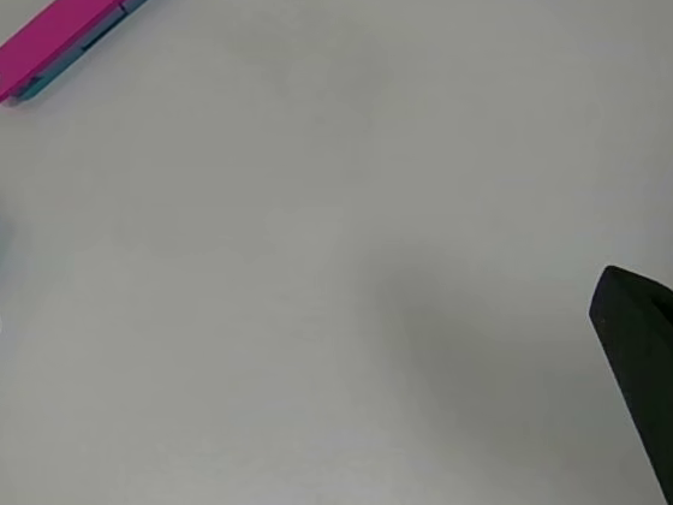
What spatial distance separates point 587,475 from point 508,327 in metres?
0.051

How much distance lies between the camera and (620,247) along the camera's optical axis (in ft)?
0.852

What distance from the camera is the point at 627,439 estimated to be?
24.5cm

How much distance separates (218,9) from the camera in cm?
31.3

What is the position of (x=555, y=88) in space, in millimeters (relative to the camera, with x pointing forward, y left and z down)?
(277, -71, -53)

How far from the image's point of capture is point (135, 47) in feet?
1.043

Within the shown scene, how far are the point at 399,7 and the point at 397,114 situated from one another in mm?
40

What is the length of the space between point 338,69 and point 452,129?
4.8 cm

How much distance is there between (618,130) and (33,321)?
22.2 cm

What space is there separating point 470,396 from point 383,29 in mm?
135

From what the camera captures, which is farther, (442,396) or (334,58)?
(334,58)

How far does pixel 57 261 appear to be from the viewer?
303 mm

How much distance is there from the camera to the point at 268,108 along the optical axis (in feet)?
0.978

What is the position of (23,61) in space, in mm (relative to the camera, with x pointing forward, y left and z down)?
(311, 127, -77)

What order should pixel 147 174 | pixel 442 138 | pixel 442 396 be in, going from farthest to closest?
pixel 147 174 > pixel 442 138 > pixel 442 396

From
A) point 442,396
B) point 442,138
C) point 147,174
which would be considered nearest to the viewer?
point 442,396

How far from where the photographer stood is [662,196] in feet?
0.856

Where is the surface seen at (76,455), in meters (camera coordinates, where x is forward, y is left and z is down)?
(0.281, 0.099, 0.076)

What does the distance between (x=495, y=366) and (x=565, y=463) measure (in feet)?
0.119

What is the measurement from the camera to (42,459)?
11.16 inches

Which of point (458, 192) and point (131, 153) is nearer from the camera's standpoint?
point (458, 192)

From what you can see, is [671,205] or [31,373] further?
[31,373]

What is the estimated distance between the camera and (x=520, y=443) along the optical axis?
25.0cm
